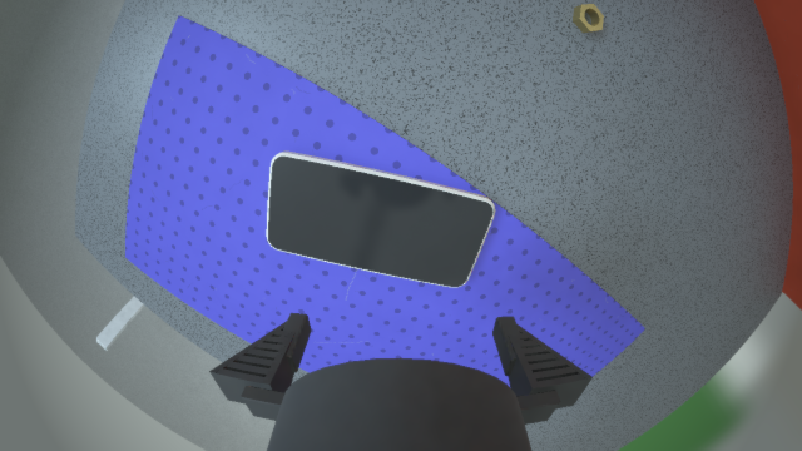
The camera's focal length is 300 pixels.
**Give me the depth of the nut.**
138 mm

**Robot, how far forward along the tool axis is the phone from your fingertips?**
87 mm

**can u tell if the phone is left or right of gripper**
Left

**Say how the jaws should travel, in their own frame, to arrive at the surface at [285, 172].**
Left: 78 mm / up: 47 mm / forward: 86 mm

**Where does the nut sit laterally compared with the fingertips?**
Right: 130 mm

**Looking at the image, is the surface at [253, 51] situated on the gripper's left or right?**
Left

